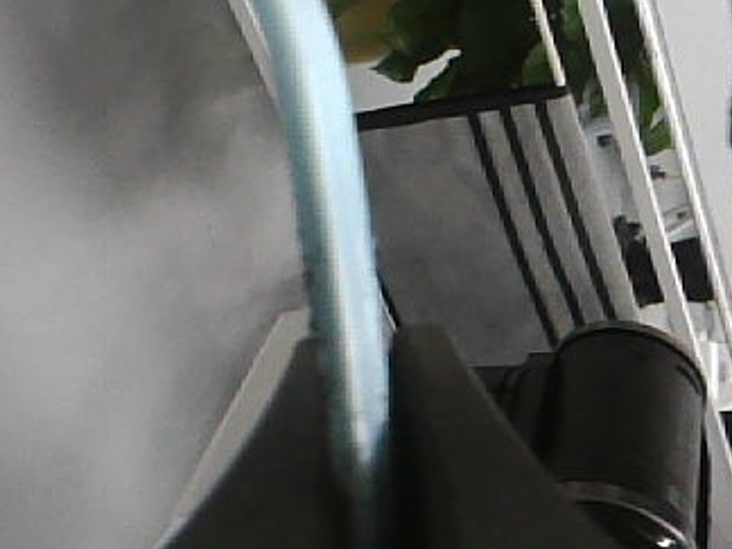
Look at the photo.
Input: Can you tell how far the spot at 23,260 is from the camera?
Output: Roughly 56.2 in.
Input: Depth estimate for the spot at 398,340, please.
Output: About 4.7 in from the camera.
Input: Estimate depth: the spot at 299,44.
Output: Close to 3.6 in.
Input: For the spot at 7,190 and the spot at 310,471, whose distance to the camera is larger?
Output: The spot at 7,190 is the farther one.
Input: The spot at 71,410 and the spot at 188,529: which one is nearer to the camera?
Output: the spot at 188,529
